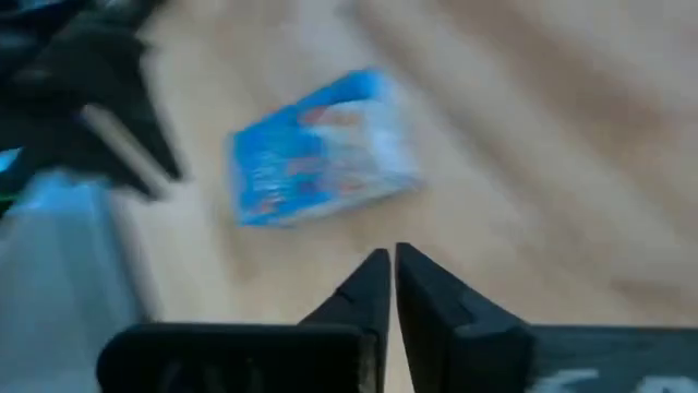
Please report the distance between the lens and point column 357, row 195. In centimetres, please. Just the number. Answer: 23.7
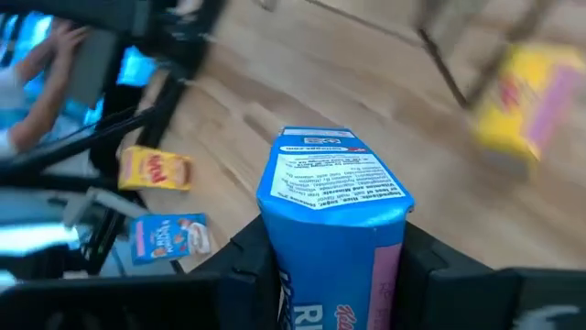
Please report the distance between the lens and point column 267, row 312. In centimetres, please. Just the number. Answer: 7.0
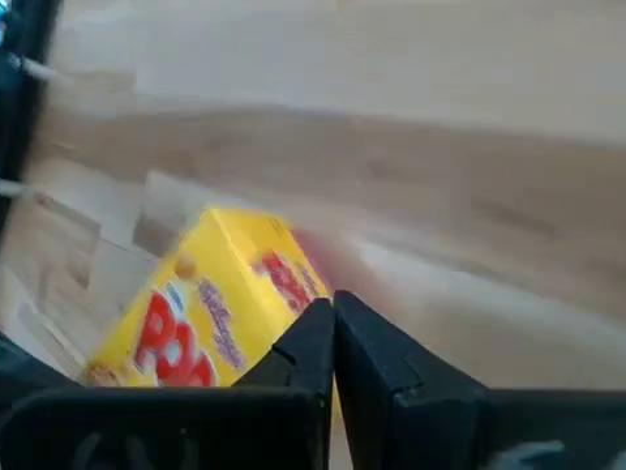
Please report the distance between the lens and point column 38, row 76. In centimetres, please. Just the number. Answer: 36.2
